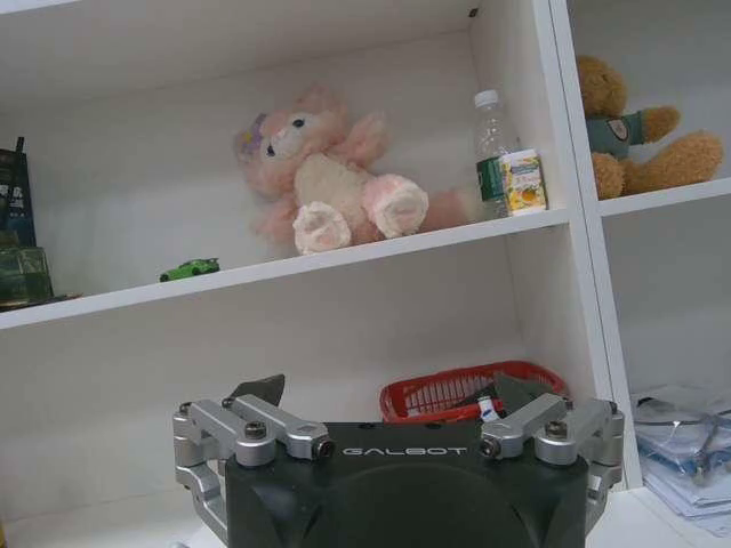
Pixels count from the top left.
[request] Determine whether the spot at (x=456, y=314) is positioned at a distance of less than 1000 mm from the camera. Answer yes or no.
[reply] Yes.
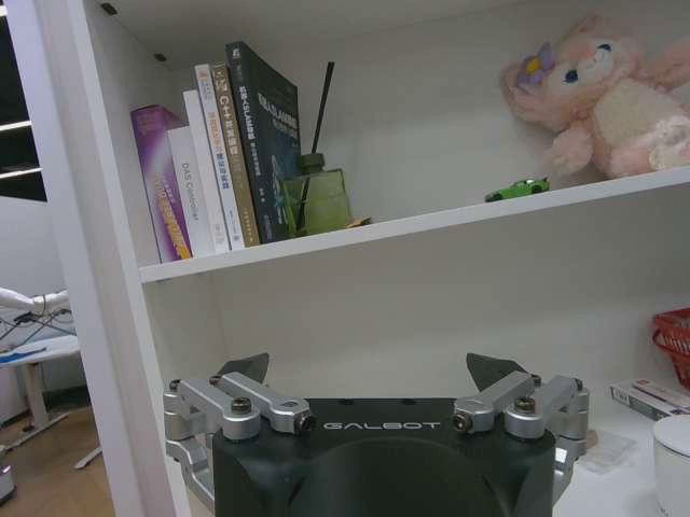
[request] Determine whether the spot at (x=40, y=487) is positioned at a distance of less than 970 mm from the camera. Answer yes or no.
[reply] No.
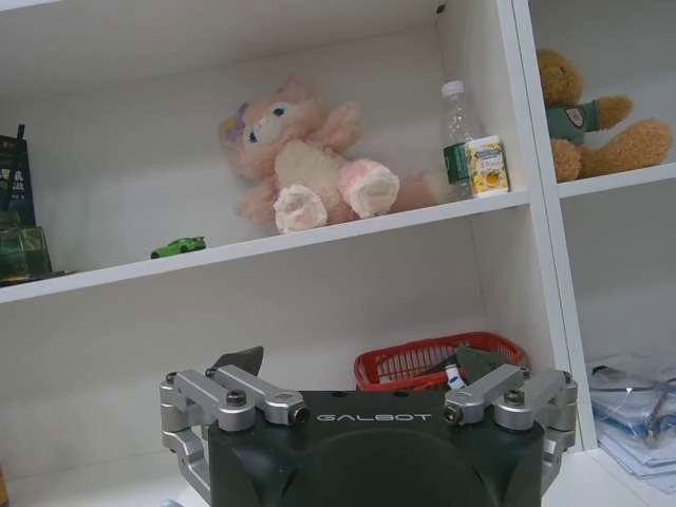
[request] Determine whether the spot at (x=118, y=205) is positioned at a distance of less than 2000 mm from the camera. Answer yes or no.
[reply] Yes.
